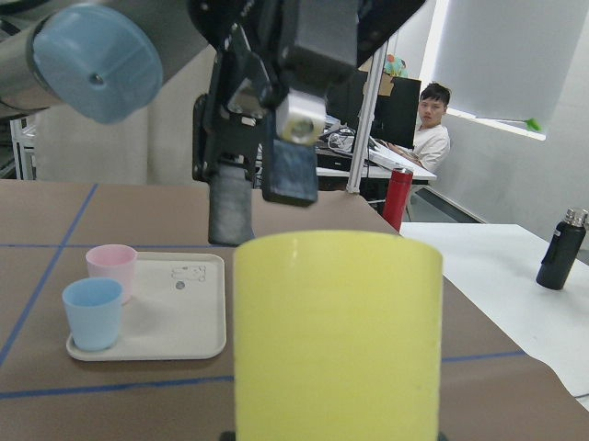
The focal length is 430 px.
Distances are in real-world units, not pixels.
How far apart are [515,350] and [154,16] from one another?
27.49 inches

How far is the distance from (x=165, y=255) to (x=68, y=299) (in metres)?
0.247

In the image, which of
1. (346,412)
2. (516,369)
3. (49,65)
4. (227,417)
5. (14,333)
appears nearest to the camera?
(346,412)

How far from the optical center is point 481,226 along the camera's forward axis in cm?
144.3

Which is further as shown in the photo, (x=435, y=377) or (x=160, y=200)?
(x=160, y=200)

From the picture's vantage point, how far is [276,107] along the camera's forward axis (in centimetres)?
17.7

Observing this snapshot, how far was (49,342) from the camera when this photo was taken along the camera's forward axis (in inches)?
23.26

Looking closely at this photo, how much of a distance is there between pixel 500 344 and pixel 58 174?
1052 mm

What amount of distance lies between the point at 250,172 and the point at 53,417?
41.0cm

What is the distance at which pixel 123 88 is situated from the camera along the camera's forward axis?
261 mm

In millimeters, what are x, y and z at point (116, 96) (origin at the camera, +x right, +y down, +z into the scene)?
(-110, -76, 262)

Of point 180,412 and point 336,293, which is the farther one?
point 180,412

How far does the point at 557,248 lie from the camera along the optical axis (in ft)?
3.579

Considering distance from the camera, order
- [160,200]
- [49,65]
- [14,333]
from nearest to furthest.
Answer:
[49,65]
[14,333]
[160,200]

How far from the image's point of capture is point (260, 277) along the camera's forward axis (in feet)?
0.393

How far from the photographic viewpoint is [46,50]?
24.8 cm

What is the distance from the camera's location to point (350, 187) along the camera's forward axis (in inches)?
47.57

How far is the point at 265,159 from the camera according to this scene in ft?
0.591

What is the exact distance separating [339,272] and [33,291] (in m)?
0.721

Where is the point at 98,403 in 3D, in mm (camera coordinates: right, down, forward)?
(-235, 220, 506)

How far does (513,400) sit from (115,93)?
61.7 cm

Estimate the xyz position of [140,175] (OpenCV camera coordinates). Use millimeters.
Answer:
(-403, -112, 1105)

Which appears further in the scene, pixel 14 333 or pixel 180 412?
pixel 14 333
